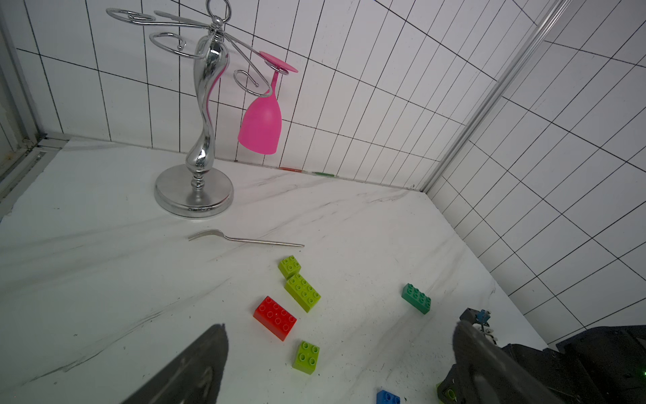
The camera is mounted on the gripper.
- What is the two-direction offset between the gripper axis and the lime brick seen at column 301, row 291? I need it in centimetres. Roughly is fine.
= left by 6, down by 23
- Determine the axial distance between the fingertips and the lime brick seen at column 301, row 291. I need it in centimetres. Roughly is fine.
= 24
